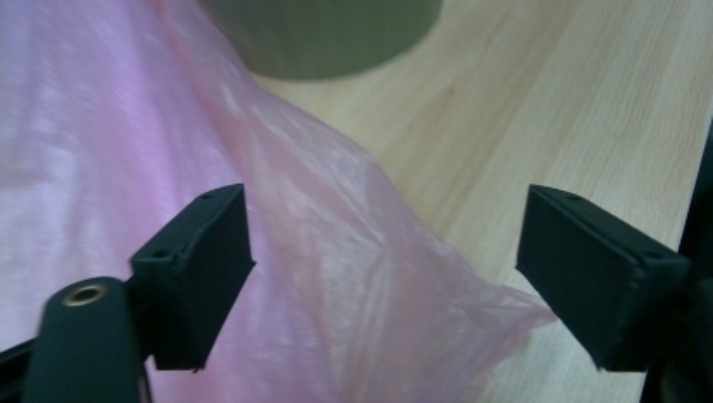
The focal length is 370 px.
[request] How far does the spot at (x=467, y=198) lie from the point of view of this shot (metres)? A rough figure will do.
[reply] 0.18
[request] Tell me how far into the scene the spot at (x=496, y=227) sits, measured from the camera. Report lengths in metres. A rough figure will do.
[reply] 0.17
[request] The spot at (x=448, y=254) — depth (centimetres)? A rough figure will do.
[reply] 16
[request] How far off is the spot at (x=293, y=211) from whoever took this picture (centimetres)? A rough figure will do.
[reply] 17
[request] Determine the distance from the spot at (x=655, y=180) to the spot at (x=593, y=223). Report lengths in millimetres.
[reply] 127
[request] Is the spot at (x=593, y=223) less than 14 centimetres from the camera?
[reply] Yes
